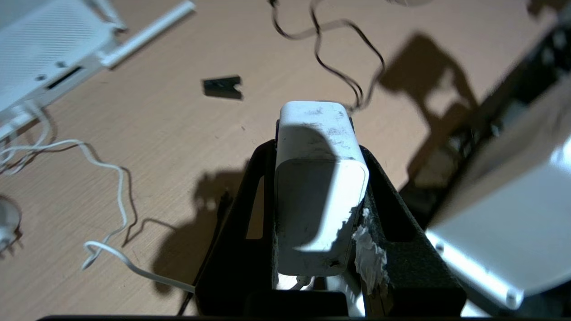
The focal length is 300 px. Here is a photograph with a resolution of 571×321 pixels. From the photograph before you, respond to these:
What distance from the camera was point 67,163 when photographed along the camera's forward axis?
0.431 meters

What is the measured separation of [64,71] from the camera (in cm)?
44.9

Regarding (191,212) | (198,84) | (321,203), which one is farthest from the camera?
(198,84)

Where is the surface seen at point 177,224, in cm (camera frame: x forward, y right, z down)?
(40.0, -14.7, 8.7)

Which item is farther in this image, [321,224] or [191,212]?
[191,212]

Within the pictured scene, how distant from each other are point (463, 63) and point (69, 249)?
0.654 m

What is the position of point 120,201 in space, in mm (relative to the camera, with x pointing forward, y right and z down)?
(389, -219, 55)

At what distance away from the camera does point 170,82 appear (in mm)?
478

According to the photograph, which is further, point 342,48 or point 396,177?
point 342,48

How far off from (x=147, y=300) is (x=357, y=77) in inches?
17.32

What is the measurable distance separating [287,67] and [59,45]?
0.361 meters

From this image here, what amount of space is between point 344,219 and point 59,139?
19.85 inches

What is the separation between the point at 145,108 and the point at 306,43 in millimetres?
284

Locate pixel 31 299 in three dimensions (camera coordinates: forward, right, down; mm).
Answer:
(368, -322, 176)

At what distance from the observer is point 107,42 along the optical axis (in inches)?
18.33

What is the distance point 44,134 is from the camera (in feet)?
1.456

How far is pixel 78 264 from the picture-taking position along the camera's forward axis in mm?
383

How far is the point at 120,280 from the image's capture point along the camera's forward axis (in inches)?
14.76

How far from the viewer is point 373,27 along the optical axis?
51.1 centimetres

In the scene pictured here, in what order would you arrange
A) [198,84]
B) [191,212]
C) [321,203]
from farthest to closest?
[198,84] > [191,212] > [321,203]

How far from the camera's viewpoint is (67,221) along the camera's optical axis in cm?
40.2

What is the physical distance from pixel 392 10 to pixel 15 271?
0.697 meters

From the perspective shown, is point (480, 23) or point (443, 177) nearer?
point (443, 177)
